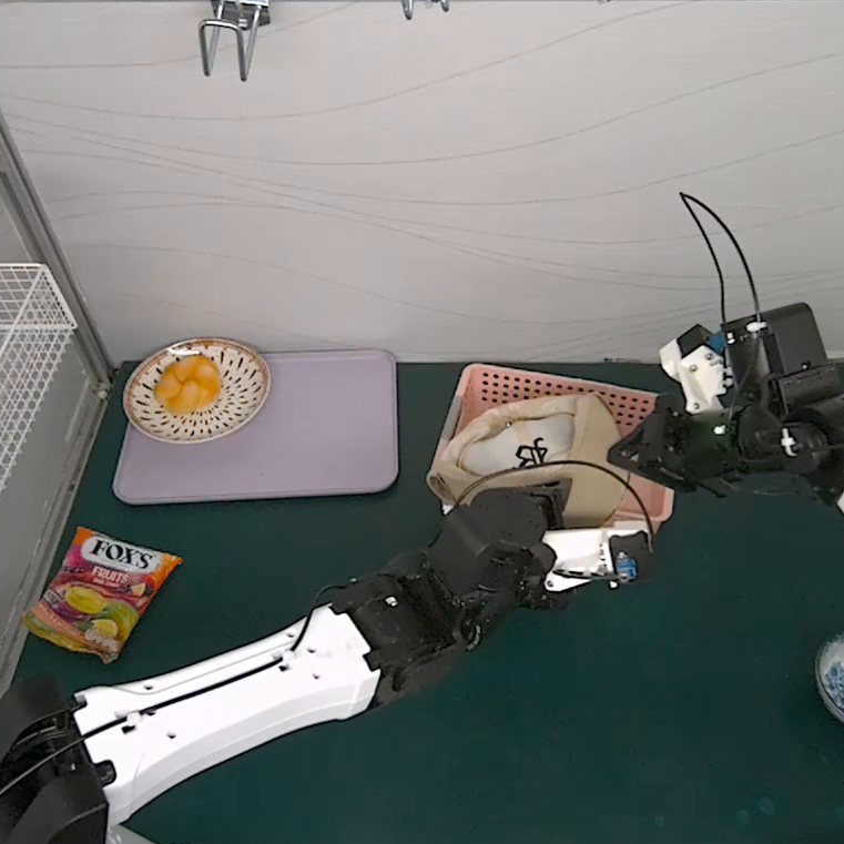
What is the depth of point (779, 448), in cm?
57.3
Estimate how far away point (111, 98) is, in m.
0.942
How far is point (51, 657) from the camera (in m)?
0.928
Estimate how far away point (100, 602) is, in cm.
94.8
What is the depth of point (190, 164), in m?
1.004
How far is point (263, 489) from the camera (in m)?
1.085
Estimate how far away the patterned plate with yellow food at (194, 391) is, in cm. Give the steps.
True span ≈ 20.3 cm
Opposite edges: (122, 391), (267, 391)
Apparent span = 267 - 122 = 145 px
Focal length ≈ 810 px
Distance = focal length × true span / apparent span = 810 × 20.3 / 145 = 113.4 cm
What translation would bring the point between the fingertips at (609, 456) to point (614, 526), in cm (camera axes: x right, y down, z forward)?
-1.9, 5.4, -12.2
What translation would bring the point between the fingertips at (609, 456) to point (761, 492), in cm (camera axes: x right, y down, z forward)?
10.3, 2.8, -11.4
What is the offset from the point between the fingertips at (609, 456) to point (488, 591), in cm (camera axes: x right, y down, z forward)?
-12.4, 9.3, -20.0
